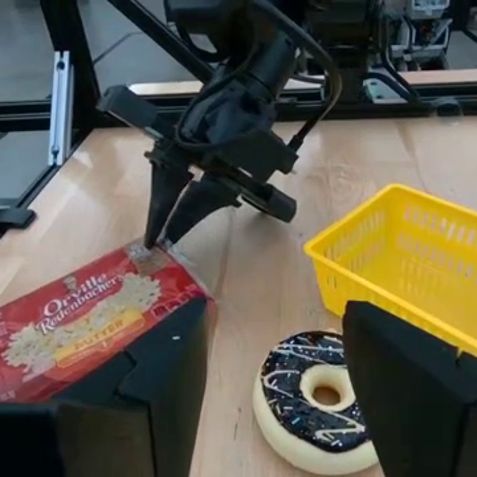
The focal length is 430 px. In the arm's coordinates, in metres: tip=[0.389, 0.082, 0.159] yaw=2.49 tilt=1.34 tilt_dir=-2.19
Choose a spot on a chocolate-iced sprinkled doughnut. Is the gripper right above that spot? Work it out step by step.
Chocolate-iced sprinkled doughnut: at (321, 396)
Spot straight below the gripper: below the image
Error right in the image ≈ 0.025 m
Error up in the image ≈ 0.072 m
Image right, in the arm's axes = (cos(yaw), sin(yaw)) = (cos(2.49), sin(2.49)) = (-0.795, 0.606)
Image up, in the arm's axes = (-sin(yaw), cos(yaw)) = (-0.606, -0.795)
Move = error right · image right + error up · image up = 0.025 · (-0.795, 0.606) + 0.072 · (-0.606, -0.795) = (-0.064, -0.042) m
New position = tip + move = (0.389, 0.082) + (-0.064, -0.042) = (0.325, 0.040) m
Distance to move = √((-0.064)² + (-0.042)²) = 0.077 m
Lined up (within 0.02 m)? 0.077 ≥ 0.02, so no
